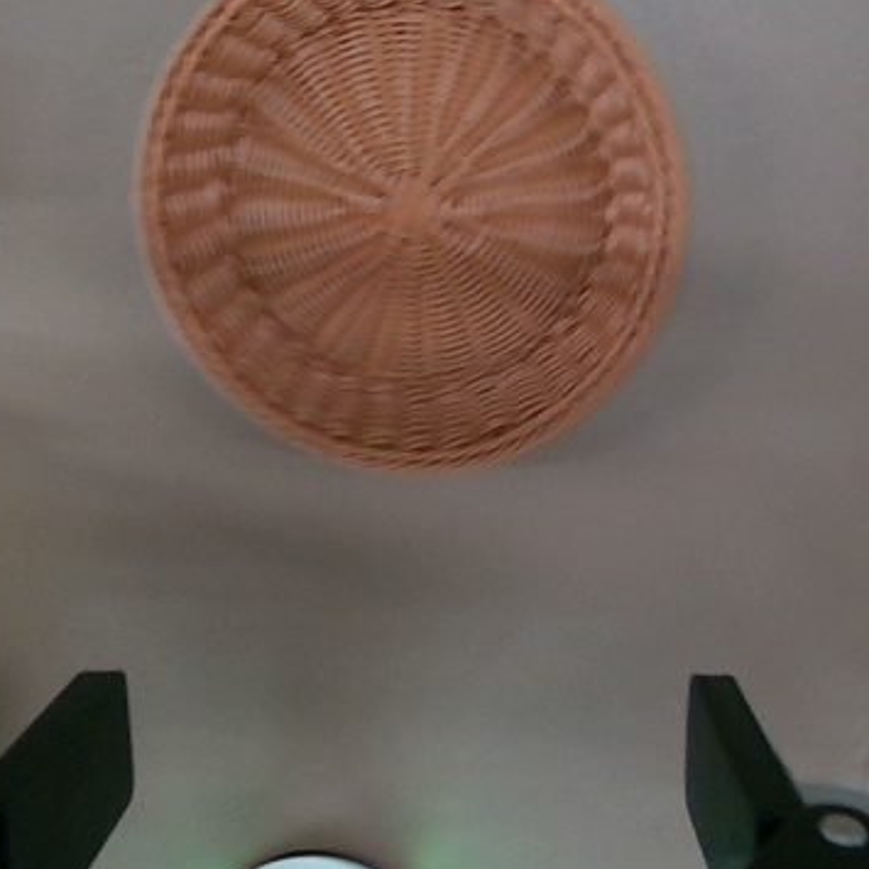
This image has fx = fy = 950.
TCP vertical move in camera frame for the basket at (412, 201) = Up.
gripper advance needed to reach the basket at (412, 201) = 15.9 inches.
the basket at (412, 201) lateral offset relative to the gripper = Left: 1.1 inches.
